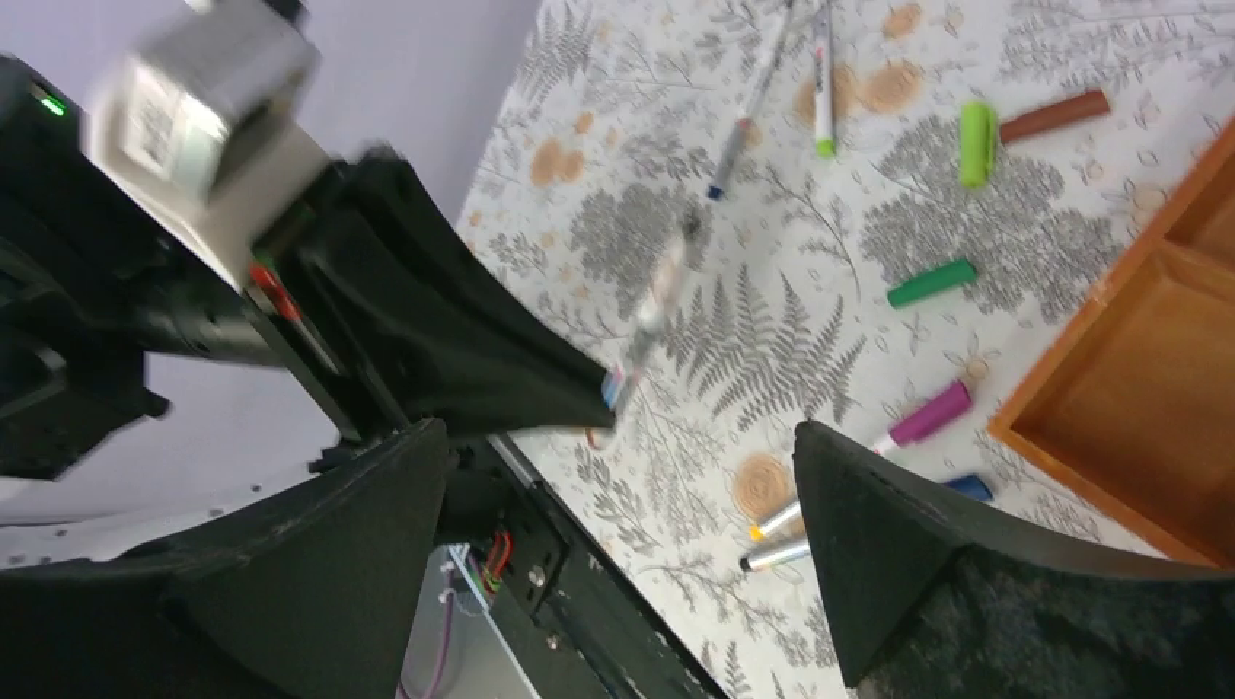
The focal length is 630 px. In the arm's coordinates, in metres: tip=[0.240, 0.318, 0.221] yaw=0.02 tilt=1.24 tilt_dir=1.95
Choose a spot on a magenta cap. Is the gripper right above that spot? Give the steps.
Magenta cap: at (950, 404)
Going straight down, the gripper lands at: (951, 460)
Offset right in the picture ≈ 0.006 m
Offset up in the picture ≈ 0.026 m
Picture right, in the arm's axes = (cos(yaw), sin(yaw)) = (cos(0.02), sin(0.02)) = (1.000, 0.020)
Picture up, in the arm's axes = (-sin(yaw), cos(yaw)) = (-0.020, 1.000)
Move = offset right * picture right + offset up * picture up = 0.006 * (1.000, 0.020) + 0.026 * (-0.020, 1.000) = (0.005, 0.026) m
Goal = tip + move = (0.240, 0.318) + (0.005, 0.026) = (0.245, 0.344) m
Length of the move = sqrt(0.005^2 + 0.026^2) = 0.026 m
Lined up (within 0.02 m)? 0.026 >= 0.02, so no
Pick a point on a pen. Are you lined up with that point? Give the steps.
Pen: at (769, 61)
Going straight down, the gripper lands at: (951, 460)
Offset right in the picture ≈ -0.086 m
Offset up in the picture ≈ 0.262 m
Picture right, in the arm's axes = (cos(yaw), sin(yaw)) = (cos(0.02), sin(0.02)) = (1.000, 0.020)
Picture up, in the arm's axes = (-sin(yaw), cos(yaw)) = (-0.020, 1.000)
Move = offset right * picture right + offset up * picture up = -0.086 * (1.000, 0.020) + 0.262 * (-0.020, 1.000) = (-0.091, 0.260) m
Goal = tip + move = (0.240, 0.318) + (-0.091, 0.260) = (0.149, 0.578) m
Length of the move = sqrt((-0.091)^2 + 0.260^2) = 0.275 m
Lined up (within 0.02 m)? 0.275 >= 0.02, so no
